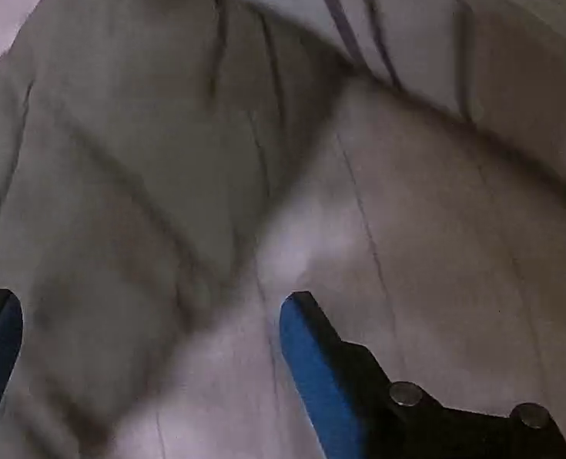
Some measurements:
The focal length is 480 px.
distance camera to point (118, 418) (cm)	12.3
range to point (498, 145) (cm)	12.1
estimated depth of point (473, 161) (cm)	12.4
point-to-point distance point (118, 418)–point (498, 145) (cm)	13.0
